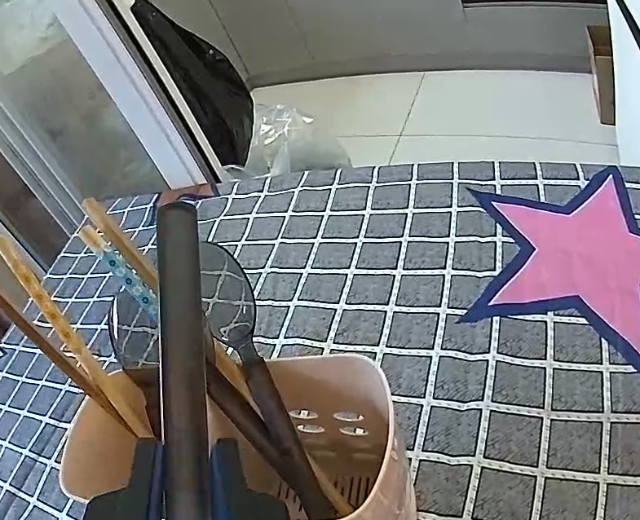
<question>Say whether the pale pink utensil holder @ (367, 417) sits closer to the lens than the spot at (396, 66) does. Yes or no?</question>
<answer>Yes</answer>
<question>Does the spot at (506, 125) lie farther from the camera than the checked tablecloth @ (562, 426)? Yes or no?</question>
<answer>Yes</answer>
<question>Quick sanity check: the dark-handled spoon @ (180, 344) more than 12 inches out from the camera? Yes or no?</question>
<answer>No</answer>
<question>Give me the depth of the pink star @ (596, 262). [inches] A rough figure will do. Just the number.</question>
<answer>14</answer>
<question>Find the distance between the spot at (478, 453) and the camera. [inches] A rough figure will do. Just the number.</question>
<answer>11</answer>
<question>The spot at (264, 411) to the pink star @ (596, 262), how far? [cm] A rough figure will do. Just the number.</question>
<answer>30</answer>
